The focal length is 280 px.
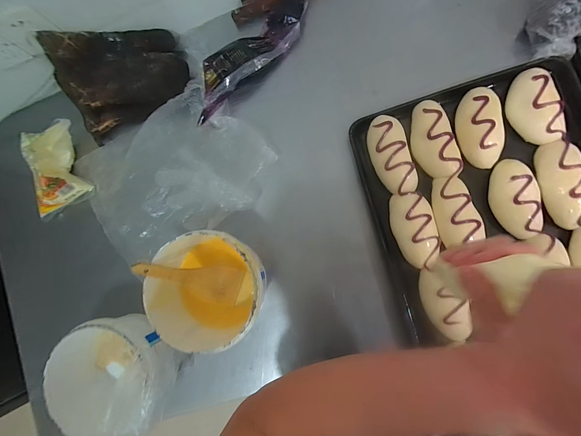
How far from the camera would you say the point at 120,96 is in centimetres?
58.9

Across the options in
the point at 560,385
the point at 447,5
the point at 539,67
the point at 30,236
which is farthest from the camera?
the point at 30,236

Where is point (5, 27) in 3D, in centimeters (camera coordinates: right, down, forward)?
(-51.0, -34.1, 49.4)

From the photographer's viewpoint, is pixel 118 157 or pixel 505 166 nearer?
pixel 505 166

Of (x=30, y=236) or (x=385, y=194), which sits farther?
(x=30, y=236)

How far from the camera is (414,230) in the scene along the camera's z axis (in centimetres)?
49.3

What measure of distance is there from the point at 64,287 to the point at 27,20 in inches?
29.90

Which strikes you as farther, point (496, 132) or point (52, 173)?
point (52, 173)

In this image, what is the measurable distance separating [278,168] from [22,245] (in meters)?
0.739

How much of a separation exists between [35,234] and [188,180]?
61.9cm

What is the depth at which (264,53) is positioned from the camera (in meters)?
0.569

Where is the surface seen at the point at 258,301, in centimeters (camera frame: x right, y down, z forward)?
(-5.5, 14.1, 46.7)

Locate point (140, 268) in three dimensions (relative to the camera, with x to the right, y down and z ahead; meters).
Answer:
(-0.256, 0.087, 0.472)

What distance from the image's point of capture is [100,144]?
62.9cm

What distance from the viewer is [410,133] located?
1.738 feet

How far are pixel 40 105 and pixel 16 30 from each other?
0.190m

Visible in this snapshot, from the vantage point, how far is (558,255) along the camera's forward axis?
46.9 centimetres

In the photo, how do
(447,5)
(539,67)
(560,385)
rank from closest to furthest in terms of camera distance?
(560,385) < (539,67) < (447,5)

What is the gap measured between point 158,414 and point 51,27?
731 mm

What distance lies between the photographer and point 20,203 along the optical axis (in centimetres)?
76.9

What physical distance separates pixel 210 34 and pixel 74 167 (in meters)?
0.445

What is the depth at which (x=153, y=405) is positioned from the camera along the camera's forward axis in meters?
0.475

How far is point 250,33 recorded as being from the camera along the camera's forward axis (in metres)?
0.602
